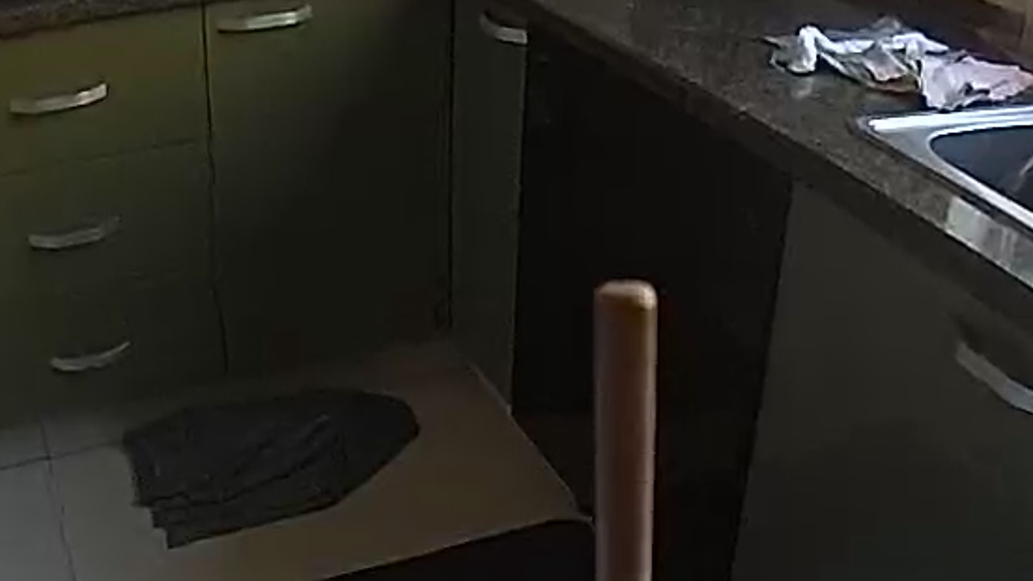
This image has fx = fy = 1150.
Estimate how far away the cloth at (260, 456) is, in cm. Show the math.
Physical size ≈ 49.8 cm
Opposite edges: (136, 489), (415, 416)
Size in the image = √((415 − 136)² + (489 − 416)²) = 288 px
Distance = focal length × physical size ÷ size in the image = 1150 × 49.8 ÷ 288 = 198.9 cm
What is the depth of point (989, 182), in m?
1.030
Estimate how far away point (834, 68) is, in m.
1.236
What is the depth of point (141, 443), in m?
1.873
